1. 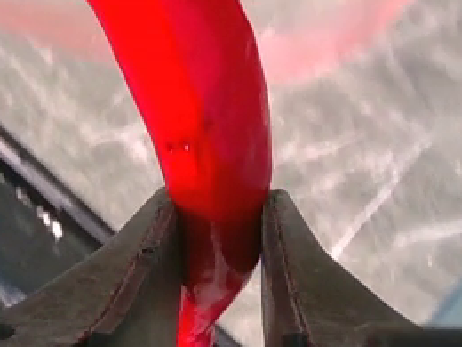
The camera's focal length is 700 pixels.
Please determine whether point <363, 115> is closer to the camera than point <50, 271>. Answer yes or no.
yes
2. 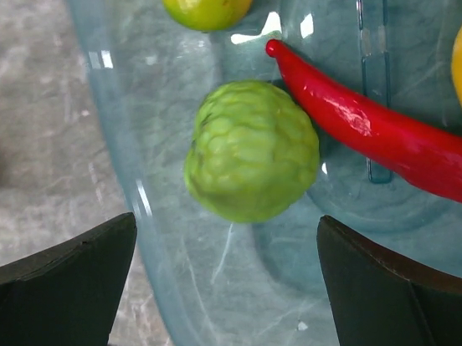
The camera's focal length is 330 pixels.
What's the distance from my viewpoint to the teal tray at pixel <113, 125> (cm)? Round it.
26 cm
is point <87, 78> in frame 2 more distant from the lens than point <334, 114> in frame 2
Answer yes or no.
yes
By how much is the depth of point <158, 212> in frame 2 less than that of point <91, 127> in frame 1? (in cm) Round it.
7 cm
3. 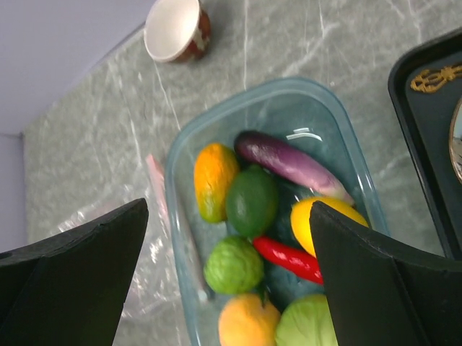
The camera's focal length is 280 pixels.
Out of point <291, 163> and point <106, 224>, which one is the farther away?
point <291, 163>
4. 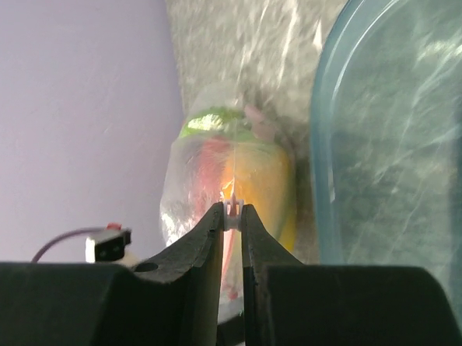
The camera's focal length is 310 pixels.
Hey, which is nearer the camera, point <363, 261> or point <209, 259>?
point <209, 259>
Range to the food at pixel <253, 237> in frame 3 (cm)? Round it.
35 cm
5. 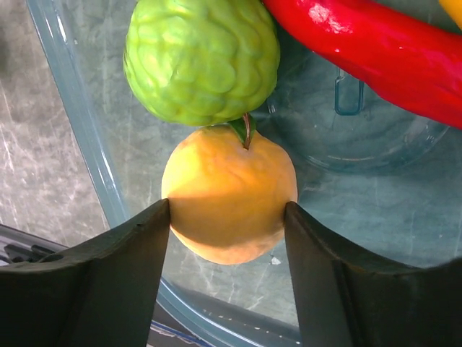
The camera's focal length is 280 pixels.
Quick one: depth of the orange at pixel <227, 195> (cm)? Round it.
13 cm
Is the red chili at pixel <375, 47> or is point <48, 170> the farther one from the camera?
point <48, 170>
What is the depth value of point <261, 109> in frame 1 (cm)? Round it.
13 cm
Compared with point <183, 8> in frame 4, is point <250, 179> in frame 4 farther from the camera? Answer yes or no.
no
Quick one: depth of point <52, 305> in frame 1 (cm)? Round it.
9 cm
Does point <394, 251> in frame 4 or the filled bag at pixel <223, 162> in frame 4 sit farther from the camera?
the filled bag at pixel <223, 162> in frame 4
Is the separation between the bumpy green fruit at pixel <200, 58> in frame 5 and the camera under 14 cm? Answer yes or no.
yes
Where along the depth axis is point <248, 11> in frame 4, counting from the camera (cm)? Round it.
35 cm
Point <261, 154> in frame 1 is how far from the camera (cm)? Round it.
13 cm
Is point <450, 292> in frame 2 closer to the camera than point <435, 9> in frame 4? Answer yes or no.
yes
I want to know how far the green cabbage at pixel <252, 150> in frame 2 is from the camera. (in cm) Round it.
15 cm
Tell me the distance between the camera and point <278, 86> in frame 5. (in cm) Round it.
17 cm
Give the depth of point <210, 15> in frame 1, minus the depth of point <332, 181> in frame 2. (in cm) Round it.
-10 cm
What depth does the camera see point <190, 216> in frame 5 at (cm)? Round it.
14 cm
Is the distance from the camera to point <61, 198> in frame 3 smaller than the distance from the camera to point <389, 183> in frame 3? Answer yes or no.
no
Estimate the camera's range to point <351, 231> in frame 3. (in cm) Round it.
10 cm
